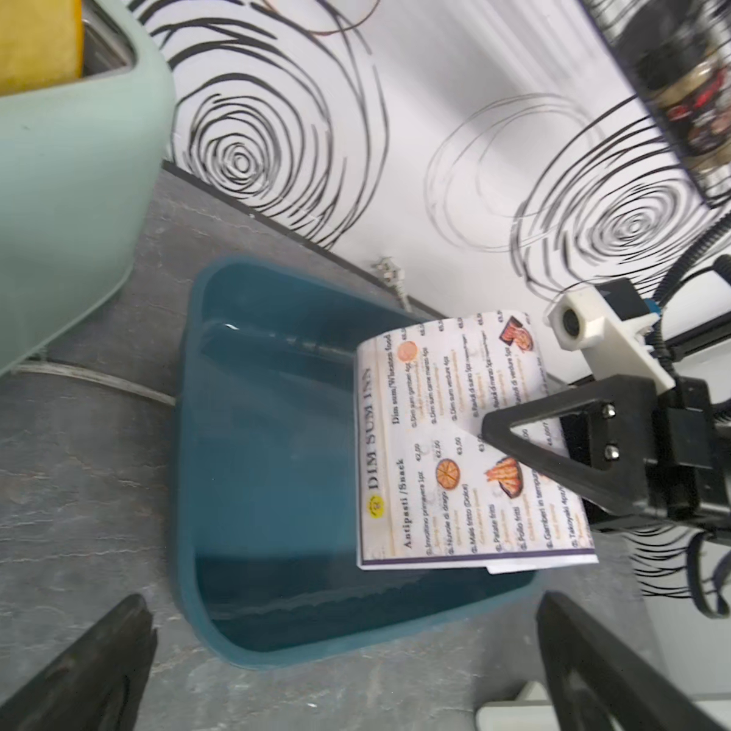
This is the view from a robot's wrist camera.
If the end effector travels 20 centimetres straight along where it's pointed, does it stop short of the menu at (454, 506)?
no
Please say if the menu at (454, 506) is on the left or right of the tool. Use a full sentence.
Horizontally, the menu at (454, 506) is offset from the gripper to the right.
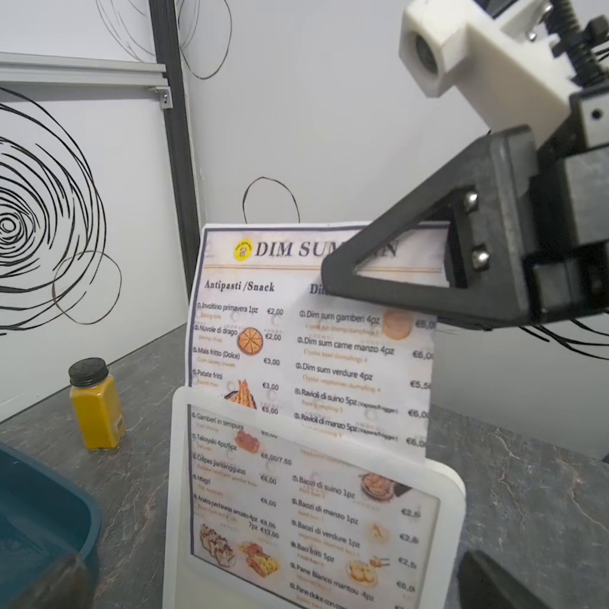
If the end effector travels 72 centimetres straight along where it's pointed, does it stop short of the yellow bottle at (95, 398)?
no
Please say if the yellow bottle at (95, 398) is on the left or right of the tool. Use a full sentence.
Horizontally, the yellow bottle at (95, 398) is offset from the gripper to the left.
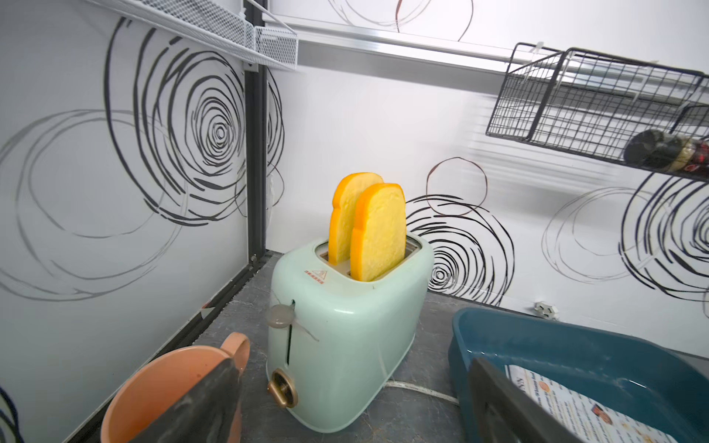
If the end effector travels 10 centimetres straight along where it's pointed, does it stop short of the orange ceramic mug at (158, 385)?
no
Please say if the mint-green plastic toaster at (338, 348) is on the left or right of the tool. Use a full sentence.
Horizontally, the mint-green plastic toaster at (338, 348) is offset from the gripper to the left.
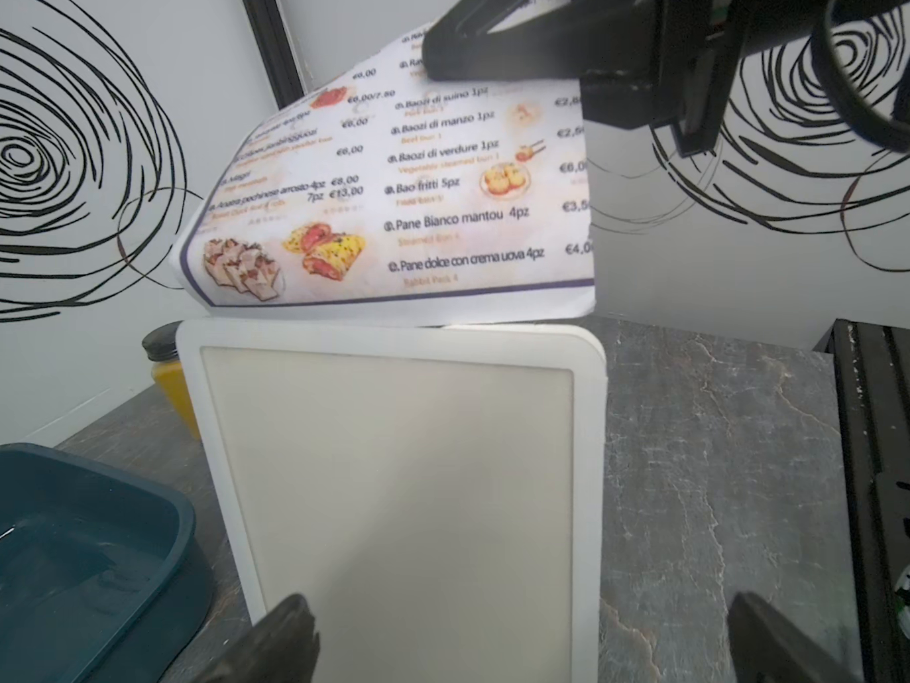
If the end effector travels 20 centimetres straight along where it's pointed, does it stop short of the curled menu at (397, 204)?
no
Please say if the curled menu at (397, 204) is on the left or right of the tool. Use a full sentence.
Horizontally, the curled menu at (397, 204) is offset from the gripper to the left.
